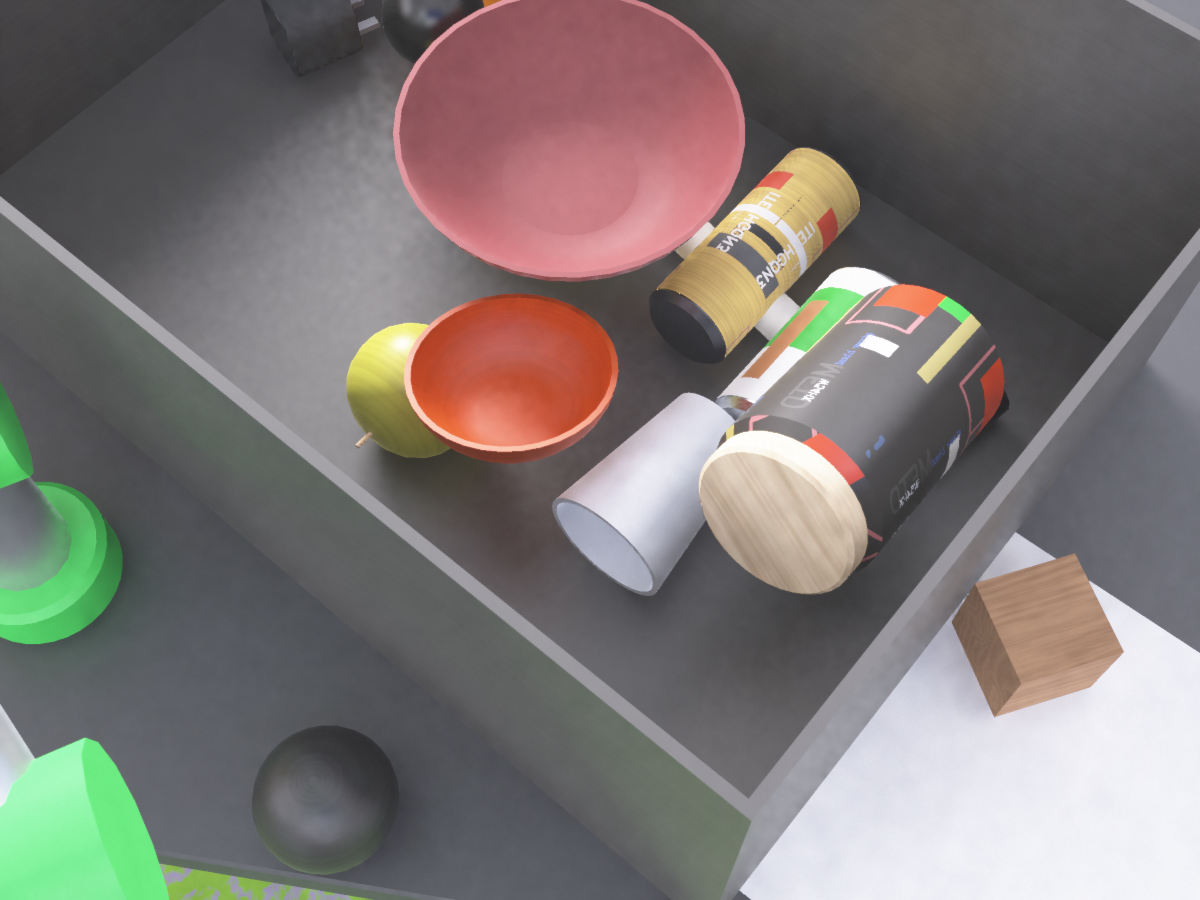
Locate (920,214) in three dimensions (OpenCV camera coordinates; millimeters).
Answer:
(187, -138, 841)

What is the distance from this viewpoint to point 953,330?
0.64 m

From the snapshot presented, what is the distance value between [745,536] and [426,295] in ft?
0.95

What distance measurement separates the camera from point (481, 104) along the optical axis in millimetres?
761

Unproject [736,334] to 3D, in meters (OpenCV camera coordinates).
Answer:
(0.073, -0.062, 0.774)

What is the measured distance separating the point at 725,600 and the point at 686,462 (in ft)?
0.27

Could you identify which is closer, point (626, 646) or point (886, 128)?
point (626, 646)

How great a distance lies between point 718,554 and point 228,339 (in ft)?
0.99

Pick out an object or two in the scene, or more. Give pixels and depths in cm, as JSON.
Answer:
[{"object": "jar", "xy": [851, 439], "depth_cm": 59.0}, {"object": "cup", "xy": [645, 496], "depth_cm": 69.5}]

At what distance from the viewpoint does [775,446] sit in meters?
0.59

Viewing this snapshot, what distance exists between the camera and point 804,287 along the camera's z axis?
2.715 ft

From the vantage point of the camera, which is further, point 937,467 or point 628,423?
point 628,423

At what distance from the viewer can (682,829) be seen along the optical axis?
1.806ft

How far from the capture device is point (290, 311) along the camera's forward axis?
82.1 centimetres

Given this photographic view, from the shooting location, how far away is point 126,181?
0.86 m

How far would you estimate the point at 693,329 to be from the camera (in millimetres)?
771

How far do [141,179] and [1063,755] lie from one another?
2.009 ft

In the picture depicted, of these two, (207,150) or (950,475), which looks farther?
(207,150)
